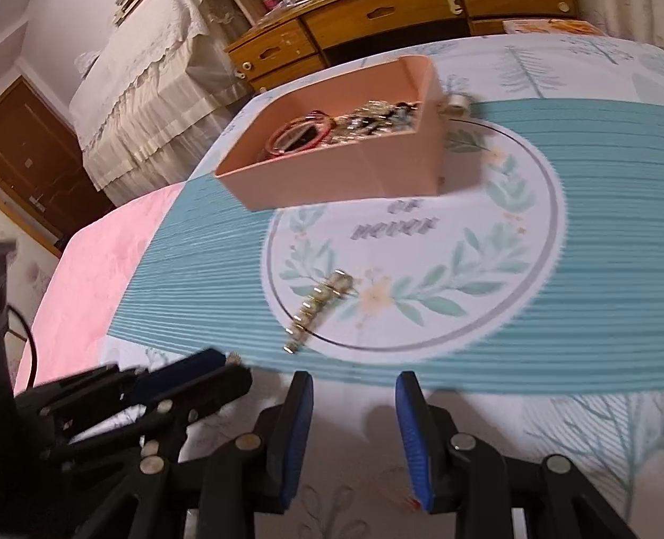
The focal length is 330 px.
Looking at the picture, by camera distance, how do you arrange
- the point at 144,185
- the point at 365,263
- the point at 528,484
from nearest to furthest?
the point at 528,484, the point at 365,263, the point at 144,185

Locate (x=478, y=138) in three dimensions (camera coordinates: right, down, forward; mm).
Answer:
(102, -96, 202)

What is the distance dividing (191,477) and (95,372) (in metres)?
0.126

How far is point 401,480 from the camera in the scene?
0.368 ft

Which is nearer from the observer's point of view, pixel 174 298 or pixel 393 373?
pixel 393 373

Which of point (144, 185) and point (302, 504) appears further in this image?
point (144, 185)

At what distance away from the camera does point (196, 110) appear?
1151 mm

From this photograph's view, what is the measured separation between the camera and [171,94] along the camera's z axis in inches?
43.42

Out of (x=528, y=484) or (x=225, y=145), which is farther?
(x=225, y=145)

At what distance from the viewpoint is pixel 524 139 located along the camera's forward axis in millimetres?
183

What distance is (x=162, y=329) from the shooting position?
252 millimetres

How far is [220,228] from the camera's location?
0.290 meters

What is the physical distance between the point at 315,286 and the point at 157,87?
4.737 feet

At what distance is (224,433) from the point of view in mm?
165

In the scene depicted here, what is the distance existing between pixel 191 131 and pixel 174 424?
4.793 ft

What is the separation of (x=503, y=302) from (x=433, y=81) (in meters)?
0.159

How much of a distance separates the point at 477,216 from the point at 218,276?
0.634 ft

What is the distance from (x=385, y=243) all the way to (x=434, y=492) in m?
0.144

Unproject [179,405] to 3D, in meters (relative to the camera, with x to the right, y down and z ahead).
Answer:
(-0.067, 0.057, 0.120)

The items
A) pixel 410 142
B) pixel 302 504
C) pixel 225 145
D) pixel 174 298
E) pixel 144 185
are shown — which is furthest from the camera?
pixel 144 185

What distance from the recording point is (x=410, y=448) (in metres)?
0.084

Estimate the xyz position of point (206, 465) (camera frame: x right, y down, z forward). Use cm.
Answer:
(-3.2, 4.7, 6.5)

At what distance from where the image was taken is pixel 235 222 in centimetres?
28.0
